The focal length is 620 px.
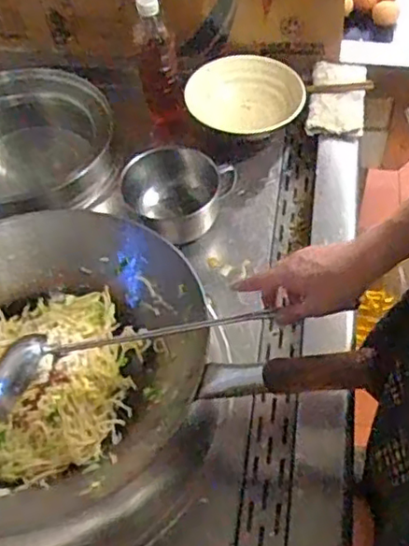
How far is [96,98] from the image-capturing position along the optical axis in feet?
3.86

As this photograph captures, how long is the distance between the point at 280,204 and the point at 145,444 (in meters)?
0.50

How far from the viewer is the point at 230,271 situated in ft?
3.20

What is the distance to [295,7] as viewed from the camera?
1.06 m

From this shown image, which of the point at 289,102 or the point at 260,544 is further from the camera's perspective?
the point at 289,102

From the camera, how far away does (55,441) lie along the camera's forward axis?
2.490 ft

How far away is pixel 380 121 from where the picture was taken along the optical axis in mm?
1221

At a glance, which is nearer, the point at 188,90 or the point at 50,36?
the point at 188,90

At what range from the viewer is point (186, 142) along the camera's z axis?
1.16m

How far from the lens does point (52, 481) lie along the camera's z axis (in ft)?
2.41

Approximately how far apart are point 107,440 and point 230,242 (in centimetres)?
38.0

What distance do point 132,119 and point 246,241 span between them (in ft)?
1.17

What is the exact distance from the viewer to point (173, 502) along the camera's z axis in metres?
0.78

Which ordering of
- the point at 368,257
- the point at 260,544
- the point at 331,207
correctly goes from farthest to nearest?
the point at 331,207 > the point at 260,544 > the point at 368,257

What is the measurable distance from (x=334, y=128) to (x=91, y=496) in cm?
71.2

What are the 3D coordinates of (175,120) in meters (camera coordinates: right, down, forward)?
(-0.050, -0.276, 1.128)

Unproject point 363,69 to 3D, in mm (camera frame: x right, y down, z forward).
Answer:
(297, -380, 1118)

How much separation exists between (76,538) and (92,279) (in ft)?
1.09

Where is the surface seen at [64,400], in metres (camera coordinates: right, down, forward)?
(-0.165, 0.153, 0.785)

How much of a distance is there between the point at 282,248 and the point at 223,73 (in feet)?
1.18

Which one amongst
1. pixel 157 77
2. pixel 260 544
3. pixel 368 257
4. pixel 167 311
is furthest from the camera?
pixel 157 77

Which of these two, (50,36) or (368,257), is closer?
(368,257)

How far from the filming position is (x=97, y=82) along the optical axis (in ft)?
4.03
